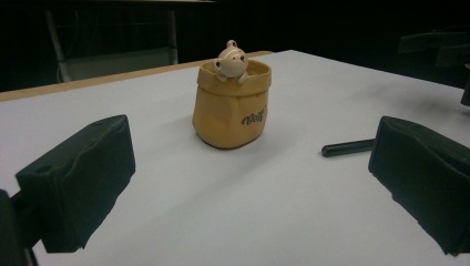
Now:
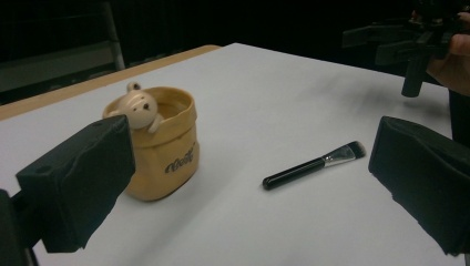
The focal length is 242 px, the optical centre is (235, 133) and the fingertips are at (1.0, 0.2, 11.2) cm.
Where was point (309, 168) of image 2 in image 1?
[363, 146]
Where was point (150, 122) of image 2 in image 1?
[240, 73]
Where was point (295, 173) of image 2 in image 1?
[352, 147]
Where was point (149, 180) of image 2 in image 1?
[227, 126]
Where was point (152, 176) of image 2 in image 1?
[230, 124]
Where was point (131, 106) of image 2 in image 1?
[231, 56]
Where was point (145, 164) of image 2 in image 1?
[228, 111]
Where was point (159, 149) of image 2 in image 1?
[241, 100]
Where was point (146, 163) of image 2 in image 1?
[230, 110]
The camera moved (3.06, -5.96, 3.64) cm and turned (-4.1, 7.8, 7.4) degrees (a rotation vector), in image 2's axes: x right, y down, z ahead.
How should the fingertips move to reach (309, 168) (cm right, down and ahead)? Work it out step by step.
Match in image 1: (363, 146)
Lens distortion: small
With the camera's turn undone = (363, 146) rotated by (4.1, -7.8, -7.4) degrees = (323, 115)
Disparity in y = 115 - 168 = -53 px
Pixels from centre = 115 - 133 = -18 px
Depth = (focal length * move down - pixels from centre * move ahead) / disparity = (242 * (-5.96) - (-18) * 3.64) / (-53) = (-1442.32 - (-65.52)) / (-53) = -1376.8 / (-53) = 26.0 cm
Right of the camera = (x - centre x) * depth / focal length = (309 - 235) * 26.0 / 242 = 8.0 cm
Down from the camera = (y - centre y) * depth / focal length = (168 - 133) * 26.0 / 242 = 3.8 cm
Offset = (right, down, depth) - fingertips = (8.0, 3.8, 26.0) - (1.0, 0.2, 11.2) = (7.0, 3.6, 14.8) cm
Between the fingers? no
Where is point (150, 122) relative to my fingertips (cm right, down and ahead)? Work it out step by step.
Match in image 1: (240, 73)
Lens distortion: small
With the camera's turn undone = (240, 73) rotated by (4.1, -7.8, -7.4) degrees = (198, 56)
Disparity in y = 56 - 122 = -66 px
Pixels from centre = 56 - 133 = -77 px
Depth = (focal length * move down - pixels from centre * move ahead) / disparity = (242 * (-5.96) - (-77) * 3.64) / (-66) = (-1442.32 - (-280.28)) / (-66) = -1162.04 / (-66) = 17.6 cm
Right of the camera = (x - centre x) * depth / focal length = (150 - 235) * 17.6 / 242 = -6.2 cm
Down from the camera = (y - centre y) * depth / focal length = (122 - 133) * 17.6 / 242 = -0.8 cm
Offset = (right, down, depth) - fingertips = (-6.2, -0.8, 17.6) - (1.0, 0.2, 11.2) = (-7.2, -1.0, 6.4) cm
Between the fingers? no
